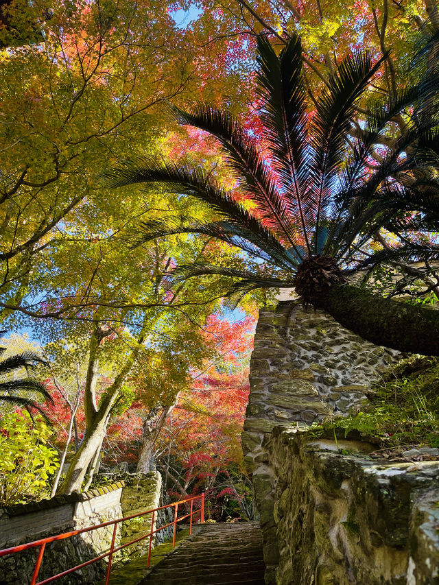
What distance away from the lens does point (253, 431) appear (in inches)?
186

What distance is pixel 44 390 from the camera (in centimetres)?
750

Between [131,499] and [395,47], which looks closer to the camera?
[395,47]

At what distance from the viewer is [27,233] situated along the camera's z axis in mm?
6406

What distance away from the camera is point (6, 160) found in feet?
15.0

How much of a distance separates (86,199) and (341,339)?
17.8ft

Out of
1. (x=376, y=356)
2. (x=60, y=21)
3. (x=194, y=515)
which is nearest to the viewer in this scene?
(x=60, y=21)

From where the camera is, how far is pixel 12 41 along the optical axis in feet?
15.1

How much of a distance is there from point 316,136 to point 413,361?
2797 mm

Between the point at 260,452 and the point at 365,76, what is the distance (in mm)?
4330

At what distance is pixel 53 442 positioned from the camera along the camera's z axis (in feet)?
36.7

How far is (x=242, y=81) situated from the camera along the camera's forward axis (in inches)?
256

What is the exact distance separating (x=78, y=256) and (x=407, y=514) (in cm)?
606

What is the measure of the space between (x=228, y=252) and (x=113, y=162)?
3.26 meters

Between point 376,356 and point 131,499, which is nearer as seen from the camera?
point 376,356

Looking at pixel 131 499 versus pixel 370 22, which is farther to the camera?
pixel 131 499

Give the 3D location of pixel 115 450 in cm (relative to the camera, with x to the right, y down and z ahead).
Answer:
(-412, 628, 1356)

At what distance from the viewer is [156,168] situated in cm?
439

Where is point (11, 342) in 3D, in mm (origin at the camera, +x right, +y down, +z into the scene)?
(-10642, 2560, 17500)

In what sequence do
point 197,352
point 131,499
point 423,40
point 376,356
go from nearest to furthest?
1. point 423,40
2. point 376,356
3. point 197,352
4. point 131,499

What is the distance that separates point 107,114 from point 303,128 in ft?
10.5

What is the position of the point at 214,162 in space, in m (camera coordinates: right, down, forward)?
(-0.13, -3.28, 8.66)

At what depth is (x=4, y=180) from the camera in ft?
17.5
